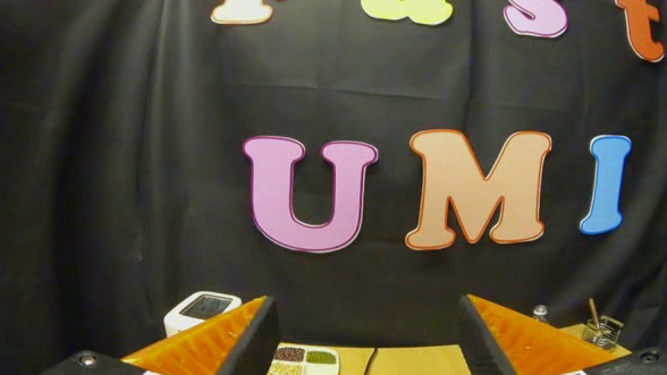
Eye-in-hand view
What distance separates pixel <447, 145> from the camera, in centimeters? approx. 77.1cm
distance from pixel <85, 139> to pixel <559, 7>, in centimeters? approx. 123.6cm
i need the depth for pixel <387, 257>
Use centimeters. approx. 83.2cm
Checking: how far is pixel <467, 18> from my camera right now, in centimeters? approx. 75.1cm
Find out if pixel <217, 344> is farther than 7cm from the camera yes
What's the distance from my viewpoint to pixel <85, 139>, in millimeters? approx. 664mm
